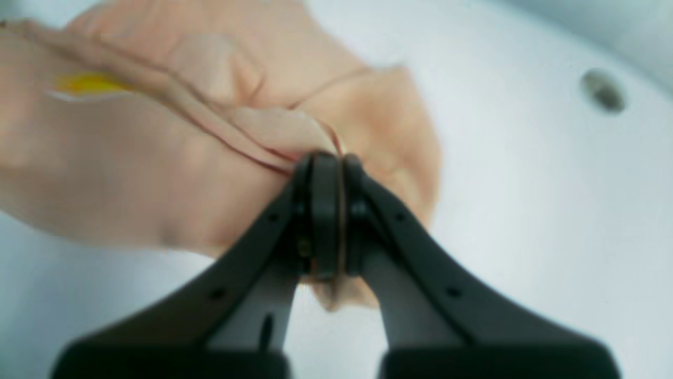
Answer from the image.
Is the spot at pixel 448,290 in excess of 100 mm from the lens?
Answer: Nope.
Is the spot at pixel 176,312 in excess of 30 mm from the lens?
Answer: Yep.
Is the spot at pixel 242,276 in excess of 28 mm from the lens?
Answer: Yep.
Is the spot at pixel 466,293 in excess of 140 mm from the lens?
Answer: Nope.
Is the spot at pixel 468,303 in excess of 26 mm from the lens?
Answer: Yep.
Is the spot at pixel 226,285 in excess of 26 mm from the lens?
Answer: Yep.
